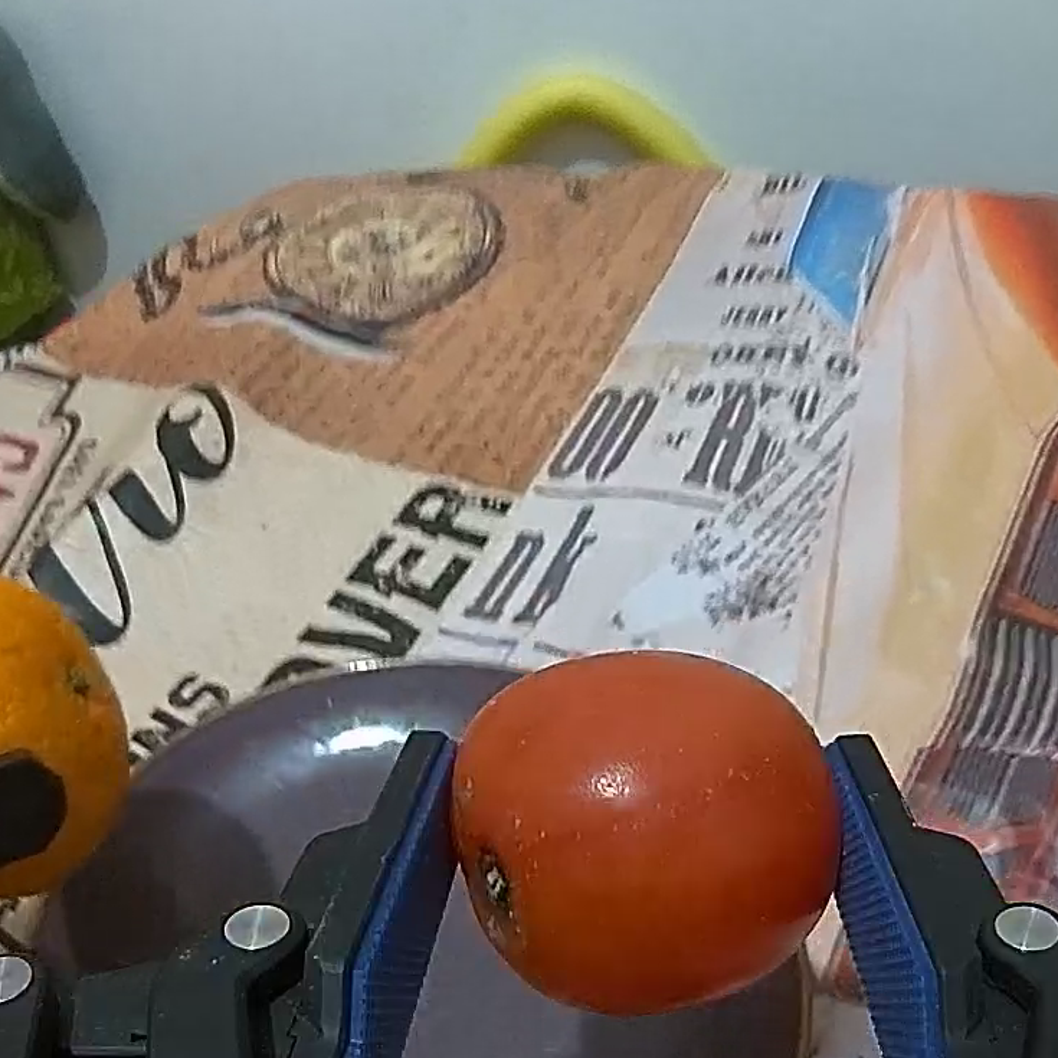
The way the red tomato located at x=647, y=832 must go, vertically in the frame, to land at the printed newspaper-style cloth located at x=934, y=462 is up.
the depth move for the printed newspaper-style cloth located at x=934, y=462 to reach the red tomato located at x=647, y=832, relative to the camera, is closer
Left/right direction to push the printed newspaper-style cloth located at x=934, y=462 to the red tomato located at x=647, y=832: left.
